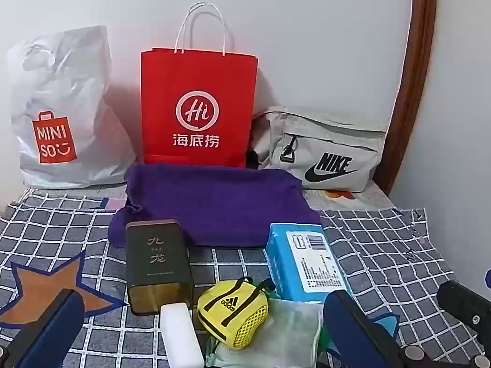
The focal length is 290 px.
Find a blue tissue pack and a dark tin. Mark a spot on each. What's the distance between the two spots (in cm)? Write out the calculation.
Blue tissue pack: at (302, 259), depth: about 36.9 cm
Dark tin: at (158, 264), depth: about 33.7 cm
Gap across the image: about 18.8 cm
Depth gap = 36.9 - 33.7 = 3.2 cm
Distance = sqrt(gap across the image^2 + depth gap^2) = sqrt(18.8^2 + 3.2^2) = 19.1 cm
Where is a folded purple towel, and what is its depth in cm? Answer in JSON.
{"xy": [214, 204], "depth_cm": 55.4}
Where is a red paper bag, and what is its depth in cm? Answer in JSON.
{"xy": [200, 106], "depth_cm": 53.9}
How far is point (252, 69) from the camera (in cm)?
50.3
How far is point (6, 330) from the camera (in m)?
0.283
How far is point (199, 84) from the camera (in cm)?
51.4
